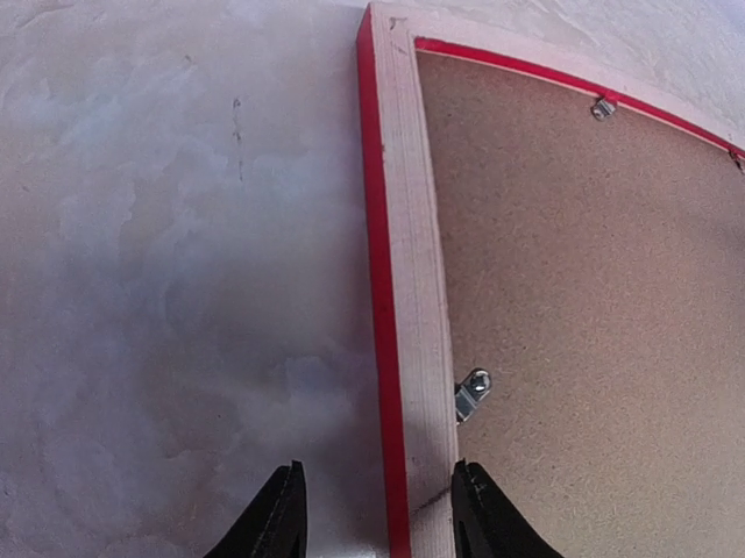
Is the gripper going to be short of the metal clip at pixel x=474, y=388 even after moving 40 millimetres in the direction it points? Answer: No.
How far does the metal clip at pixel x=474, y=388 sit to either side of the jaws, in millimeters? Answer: right: 28
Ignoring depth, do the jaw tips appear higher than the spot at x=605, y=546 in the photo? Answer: Yes.
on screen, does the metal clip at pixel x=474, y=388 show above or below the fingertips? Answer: Above.
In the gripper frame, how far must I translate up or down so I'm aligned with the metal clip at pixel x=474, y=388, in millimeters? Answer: up: 8
